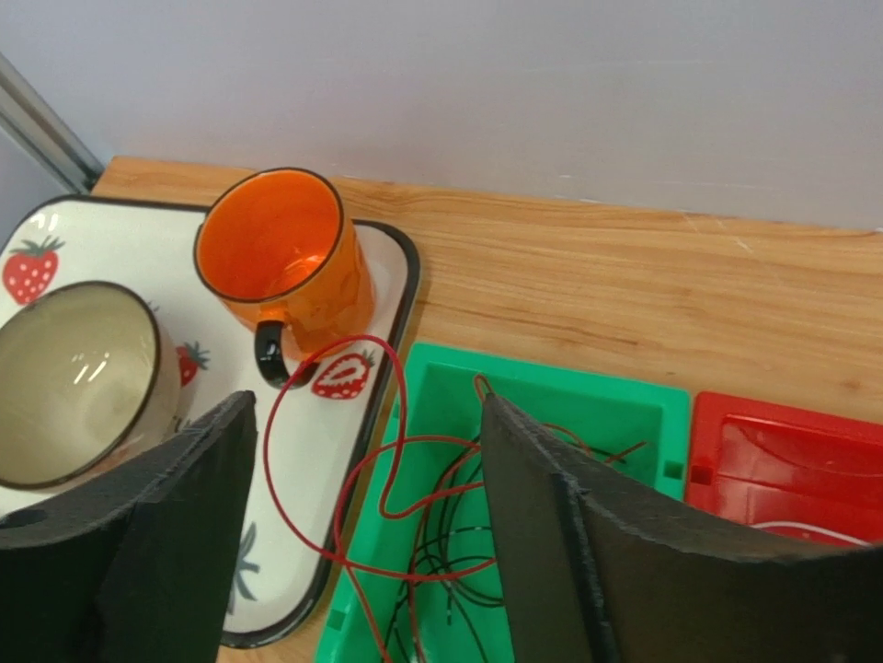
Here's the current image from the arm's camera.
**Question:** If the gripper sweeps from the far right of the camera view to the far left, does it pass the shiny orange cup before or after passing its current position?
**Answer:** after

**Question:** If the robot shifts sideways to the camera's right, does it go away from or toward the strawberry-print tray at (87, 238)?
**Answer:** away from

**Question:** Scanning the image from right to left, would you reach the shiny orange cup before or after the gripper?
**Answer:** after

